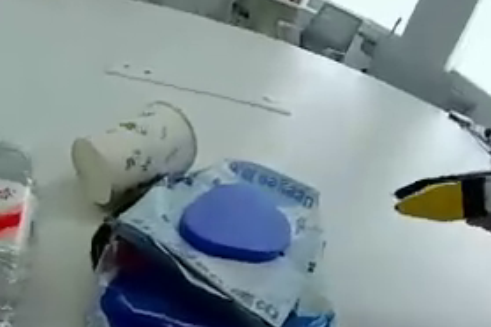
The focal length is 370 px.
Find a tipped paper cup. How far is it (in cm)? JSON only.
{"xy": [131, 150], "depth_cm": 25.4}
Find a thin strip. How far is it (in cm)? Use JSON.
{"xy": [197, 88], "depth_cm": 53.0}
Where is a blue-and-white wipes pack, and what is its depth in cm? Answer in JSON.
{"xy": [220, 285], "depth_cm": 17.2}
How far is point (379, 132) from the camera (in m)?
0.71
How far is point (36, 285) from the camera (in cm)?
19.7
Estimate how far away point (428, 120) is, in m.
1.07
